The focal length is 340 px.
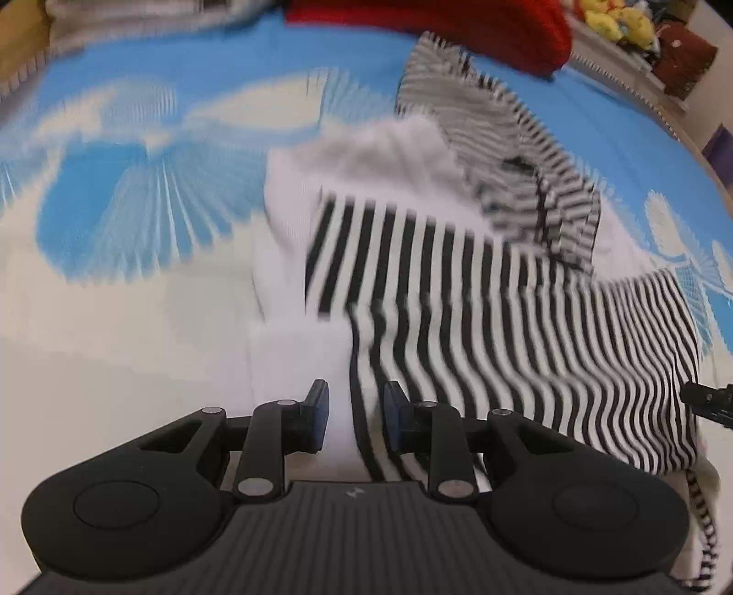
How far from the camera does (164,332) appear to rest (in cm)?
18.9

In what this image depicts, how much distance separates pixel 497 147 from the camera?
0.309 metres

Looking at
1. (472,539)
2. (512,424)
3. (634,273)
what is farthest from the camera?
(634,273)

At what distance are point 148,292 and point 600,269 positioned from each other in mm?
390

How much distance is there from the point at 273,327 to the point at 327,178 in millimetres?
129

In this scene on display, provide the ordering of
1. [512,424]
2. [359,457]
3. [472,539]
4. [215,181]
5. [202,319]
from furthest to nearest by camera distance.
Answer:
[215,181], [202,319], [359,457], [512,424], [472,539]

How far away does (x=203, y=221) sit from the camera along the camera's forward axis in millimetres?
228

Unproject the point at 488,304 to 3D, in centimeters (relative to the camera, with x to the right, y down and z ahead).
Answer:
(9.1, -0.1, 23.0)

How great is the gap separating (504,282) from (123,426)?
0.910 feet

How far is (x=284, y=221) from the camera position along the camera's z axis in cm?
22.6

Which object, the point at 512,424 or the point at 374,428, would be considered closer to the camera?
the point at 512,424

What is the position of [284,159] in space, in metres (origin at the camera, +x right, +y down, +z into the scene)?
(-0.059, -0.118, 0.253)

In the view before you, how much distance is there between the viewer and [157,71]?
0.328m

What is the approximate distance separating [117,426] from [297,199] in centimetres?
19.6

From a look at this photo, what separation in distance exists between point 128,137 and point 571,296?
0.444m

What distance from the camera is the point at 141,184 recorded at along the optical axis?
0.233 metres

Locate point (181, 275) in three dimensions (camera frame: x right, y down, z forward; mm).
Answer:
(-119, -20, 207)

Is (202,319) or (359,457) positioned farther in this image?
(202,319)

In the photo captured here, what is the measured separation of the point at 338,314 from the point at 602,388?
0.213m

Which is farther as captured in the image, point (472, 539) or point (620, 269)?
point (620, 269)

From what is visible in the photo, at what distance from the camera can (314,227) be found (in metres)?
0.233

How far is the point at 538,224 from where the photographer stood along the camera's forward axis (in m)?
0.263

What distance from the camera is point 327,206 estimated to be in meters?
0.243
